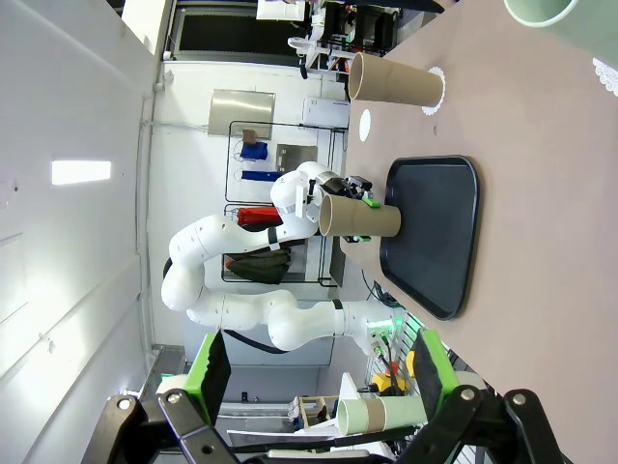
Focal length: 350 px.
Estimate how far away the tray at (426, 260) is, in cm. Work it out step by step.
Real span: about 26.4 cm
Opposite edges: (421, 304), (436, 157)
Span in the image = sqrt((436 - 421)^2 + (304 - 157)^2) = 148 px
Distance from the camera = focal length * real span / span in the image = 350 * 26.4 / 148 = 62.4 cm
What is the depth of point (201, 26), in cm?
389.4
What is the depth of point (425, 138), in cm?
63.2
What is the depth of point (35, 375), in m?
1.682
